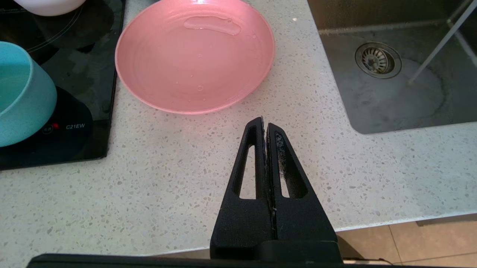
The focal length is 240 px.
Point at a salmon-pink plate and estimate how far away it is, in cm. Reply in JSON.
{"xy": [196, 47], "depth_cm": 35.2}
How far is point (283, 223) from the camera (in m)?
0.08
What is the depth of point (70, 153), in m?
0.27
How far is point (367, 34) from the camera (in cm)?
63.9
